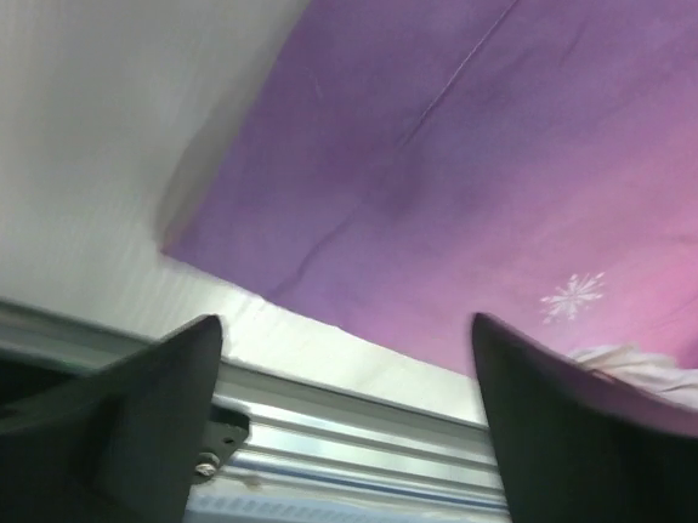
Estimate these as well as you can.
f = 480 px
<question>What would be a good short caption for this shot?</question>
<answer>Dark gripper fingers hover near a creased cloth that fades from purple to pink.</answer>
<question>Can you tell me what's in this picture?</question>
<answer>A purple and pink fabric with a small white starburst design lies on a pale surface beside metal rails, with two dark gripper fingers reaching in from the bottom and a bit of whitish cloth at the right.</answer>
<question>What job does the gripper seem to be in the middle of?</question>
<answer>Possibly handling or folding cloth</answer>
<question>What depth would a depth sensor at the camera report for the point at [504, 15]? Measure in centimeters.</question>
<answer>Maybe 14.0 cm.</answer>
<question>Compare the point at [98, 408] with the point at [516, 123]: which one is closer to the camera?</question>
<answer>That's the point at [98, 408].</answer>
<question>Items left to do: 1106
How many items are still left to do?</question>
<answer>There are 1106 items left to do.</answer>
